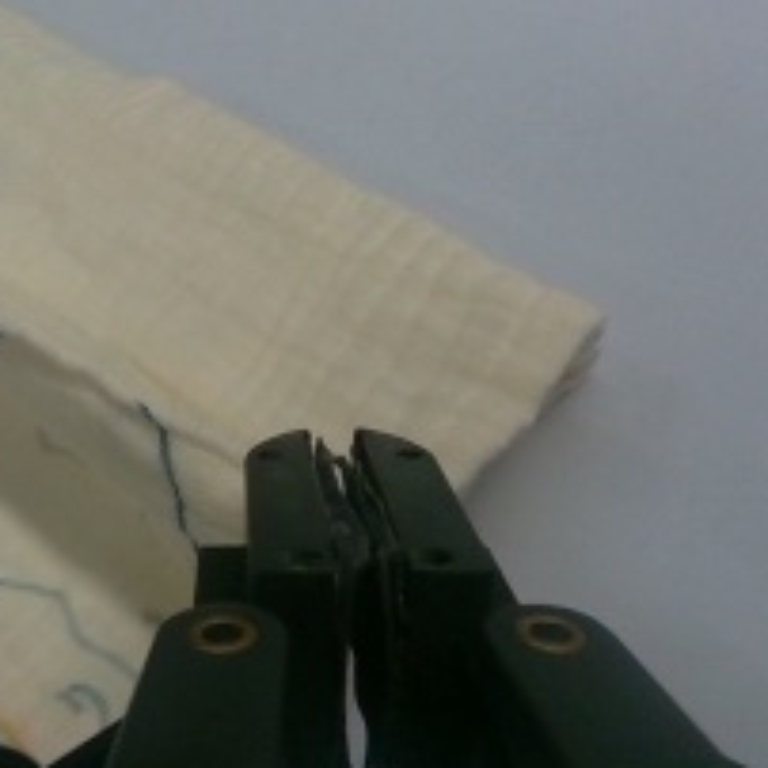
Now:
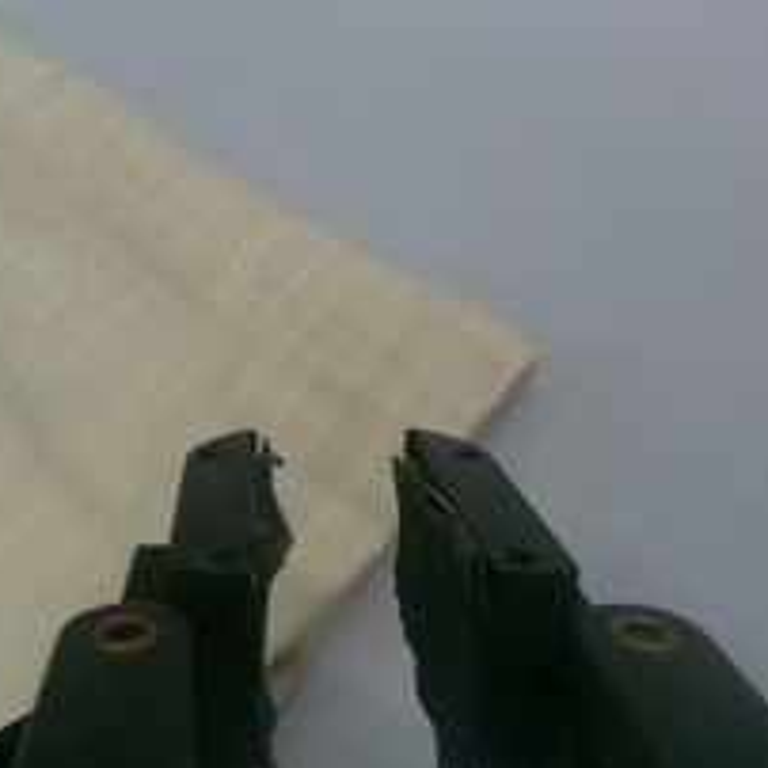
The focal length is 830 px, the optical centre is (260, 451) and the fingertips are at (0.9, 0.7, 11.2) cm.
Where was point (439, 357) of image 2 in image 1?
[506, 327]
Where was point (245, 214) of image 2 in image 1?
[332, 176]
